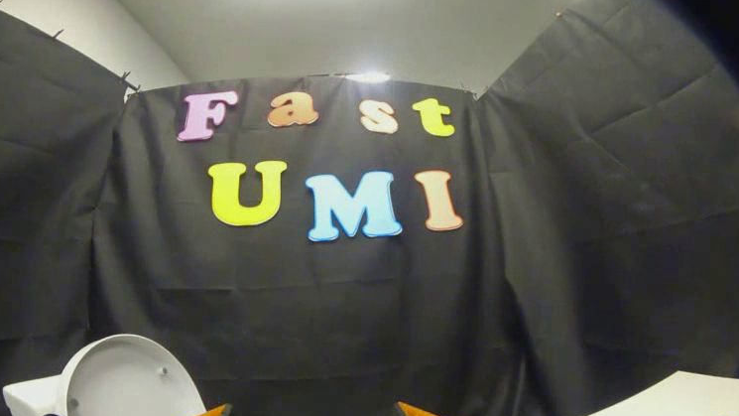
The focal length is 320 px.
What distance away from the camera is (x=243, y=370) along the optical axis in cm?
90.3

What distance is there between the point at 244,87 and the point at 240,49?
162.4 cm

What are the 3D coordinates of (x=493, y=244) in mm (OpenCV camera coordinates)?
(506, 148, 1250)

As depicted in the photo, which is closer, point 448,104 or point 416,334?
point 416,334

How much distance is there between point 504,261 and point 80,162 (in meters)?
1.760

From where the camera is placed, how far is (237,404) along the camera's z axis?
84.2 cm

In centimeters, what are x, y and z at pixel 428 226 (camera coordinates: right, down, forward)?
(23.4, 8.0, 128.5)

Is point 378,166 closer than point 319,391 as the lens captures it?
No

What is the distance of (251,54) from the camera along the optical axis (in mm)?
2699

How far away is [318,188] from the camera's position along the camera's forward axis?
1293mm

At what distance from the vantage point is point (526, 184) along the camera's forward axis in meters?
1.220

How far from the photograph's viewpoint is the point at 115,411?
26.2 cm

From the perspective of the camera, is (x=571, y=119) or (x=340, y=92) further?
(x=340, y=92)

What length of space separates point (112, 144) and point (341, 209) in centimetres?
112.5

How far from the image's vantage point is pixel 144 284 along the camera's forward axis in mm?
942

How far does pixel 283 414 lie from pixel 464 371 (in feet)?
2.322

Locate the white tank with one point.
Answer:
(31, 414)

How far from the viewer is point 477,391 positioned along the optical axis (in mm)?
1020
